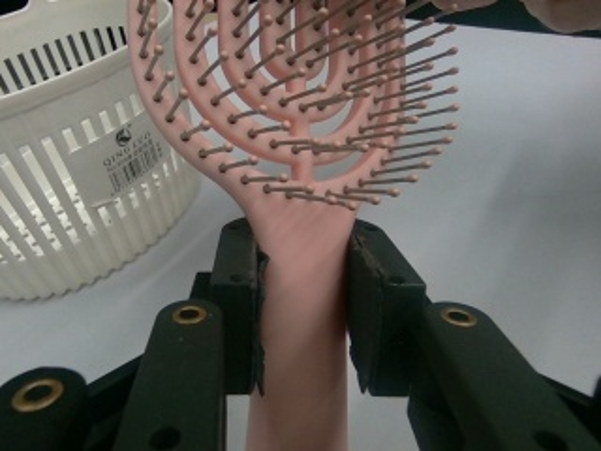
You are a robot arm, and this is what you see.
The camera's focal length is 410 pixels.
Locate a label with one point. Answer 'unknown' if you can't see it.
column 126, row 156
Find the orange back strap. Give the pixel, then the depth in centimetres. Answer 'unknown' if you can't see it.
unknown
